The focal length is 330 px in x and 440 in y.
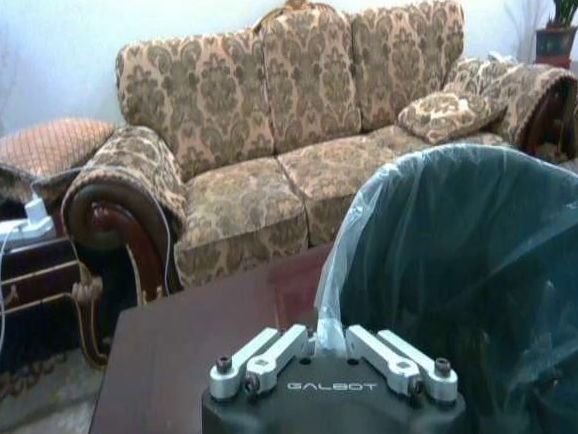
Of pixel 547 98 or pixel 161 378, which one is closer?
pixel 161 378

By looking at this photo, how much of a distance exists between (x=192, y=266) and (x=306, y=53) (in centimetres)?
109.4

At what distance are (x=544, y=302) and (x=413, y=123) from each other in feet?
5.32

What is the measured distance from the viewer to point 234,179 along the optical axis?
5.250 ft

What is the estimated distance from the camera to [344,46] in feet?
6.13

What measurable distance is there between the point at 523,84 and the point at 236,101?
4.804 feet

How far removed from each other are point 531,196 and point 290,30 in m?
1.72

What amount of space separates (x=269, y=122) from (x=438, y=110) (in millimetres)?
911

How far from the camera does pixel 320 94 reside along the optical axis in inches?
73.10

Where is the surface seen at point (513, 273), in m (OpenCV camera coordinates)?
(0.202, 0.038, 0.282)

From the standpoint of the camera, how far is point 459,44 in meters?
1.99

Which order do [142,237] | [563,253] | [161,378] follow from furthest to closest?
[142,237]
[161,378]
[563,253]

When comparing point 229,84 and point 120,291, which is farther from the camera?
point 229,84

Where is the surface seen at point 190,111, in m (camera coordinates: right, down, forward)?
(-0.510, -0.412, 1.713)

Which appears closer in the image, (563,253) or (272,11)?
(563,253)

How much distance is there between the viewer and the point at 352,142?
5.844 feet

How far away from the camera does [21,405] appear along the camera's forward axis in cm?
140.6

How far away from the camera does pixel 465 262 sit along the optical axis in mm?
299

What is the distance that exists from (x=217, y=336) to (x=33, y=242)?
947 mm

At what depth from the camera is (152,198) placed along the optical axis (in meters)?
1.23

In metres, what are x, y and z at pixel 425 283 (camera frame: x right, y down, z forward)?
(0.131, 0.048, 0.306)

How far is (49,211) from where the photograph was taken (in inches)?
52.39

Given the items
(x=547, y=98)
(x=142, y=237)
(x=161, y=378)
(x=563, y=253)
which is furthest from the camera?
(x=547, y=98)
